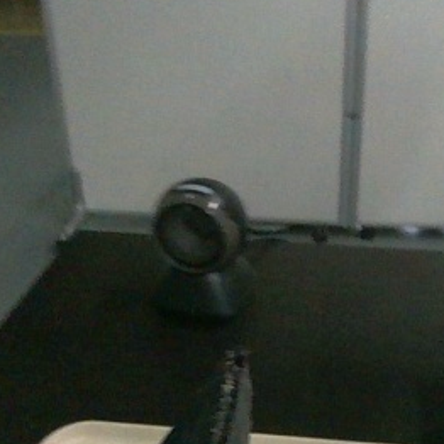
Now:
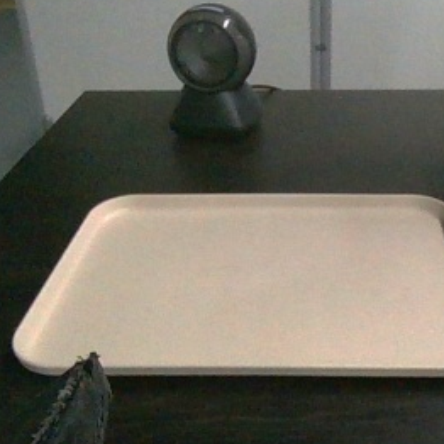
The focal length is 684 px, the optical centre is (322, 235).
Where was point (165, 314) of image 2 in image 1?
out of view
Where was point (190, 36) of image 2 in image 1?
[176, 217]
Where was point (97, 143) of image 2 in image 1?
[75, 314]
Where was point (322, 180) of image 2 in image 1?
[305, 396]
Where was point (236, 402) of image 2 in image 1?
out of view
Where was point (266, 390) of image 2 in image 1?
out of view
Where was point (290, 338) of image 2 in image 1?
out of view
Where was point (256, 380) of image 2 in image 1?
out of view
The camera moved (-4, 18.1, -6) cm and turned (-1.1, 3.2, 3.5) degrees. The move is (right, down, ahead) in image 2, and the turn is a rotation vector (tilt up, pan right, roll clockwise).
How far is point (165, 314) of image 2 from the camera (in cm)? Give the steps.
In image 1: out of view, so can't triangulate
Estimated depth ≈ 46.5 cm
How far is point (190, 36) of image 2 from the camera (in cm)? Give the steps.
In image 1: (176, 217)
Lens distortion: small
Corrected for the turn = (176, 217) rotated by (1.1, -3.2, -3.5) degrees = (134, 214)
Shift in y = 214 - 36 = 178 px
Pixels from centre = 214 - 235 = -21 px
Depth = (focal length × move down - pixels from centre × move ahead) / shift = (684 × 18.1 - (-21) × (-6)) / 178 = (12380.4 - 126) / 178 = 12254.4 / 178 = 68.8 cm
